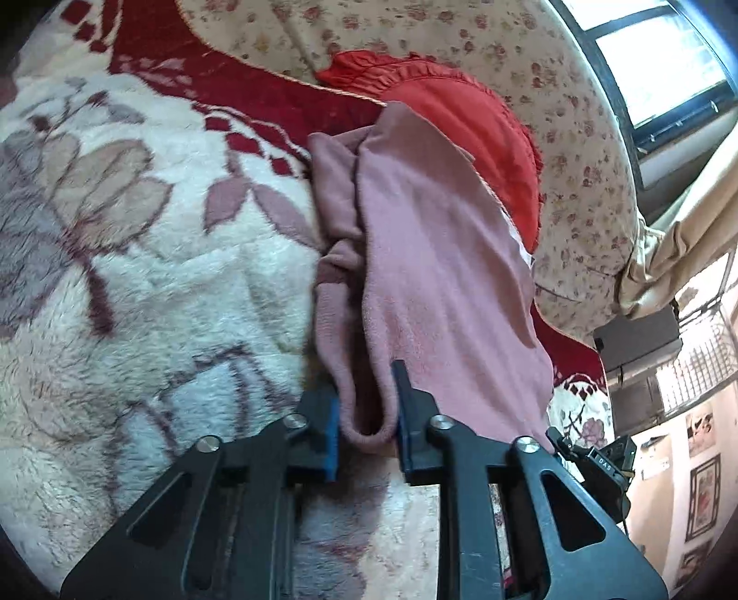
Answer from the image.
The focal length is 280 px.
Query: What depth does the camera see the red frilled cushion at in inches? Return JSON.
Result: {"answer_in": 10.3}
Query: Does this frame include the floral quilt? Return JSON.
Result: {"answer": true}
Query: For this image, determine the depth of the spot at pixel (515, 193). Give it in inches. Return JSON.
Result: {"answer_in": 12.6}
Query: Measure the spot at pixel (208, 411) to the spot at pixel (562, 168), straight line. Give it in inches. Return JSON.
Result: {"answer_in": 25.9}
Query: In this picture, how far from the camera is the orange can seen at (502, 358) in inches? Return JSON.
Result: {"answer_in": null}
Query: The spot at pixel (366, 410) and the plush blanket seen at (152, 259): distance in inches? Return JSON.
Result: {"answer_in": 4.0}
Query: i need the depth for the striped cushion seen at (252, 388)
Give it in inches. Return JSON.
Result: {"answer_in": null}
